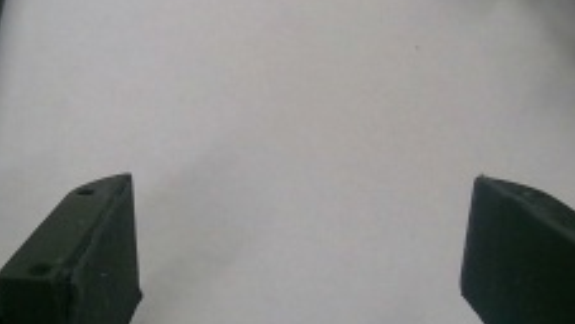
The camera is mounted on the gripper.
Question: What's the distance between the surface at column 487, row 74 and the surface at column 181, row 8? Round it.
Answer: roughly 15 cm

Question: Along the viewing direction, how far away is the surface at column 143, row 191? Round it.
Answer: roughly 15 cm

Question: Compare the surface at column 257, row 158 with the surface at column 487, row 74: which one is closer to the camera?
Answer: the surface at column 257, row 158

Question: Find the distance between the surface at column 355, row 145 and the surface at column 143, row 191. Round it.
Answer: roughly 8 cm

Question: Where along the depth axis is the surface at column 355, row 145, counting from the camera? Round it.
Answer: roughly 20 cm

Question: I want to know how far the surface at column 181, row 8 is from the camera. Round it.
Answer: roughly 20 cm

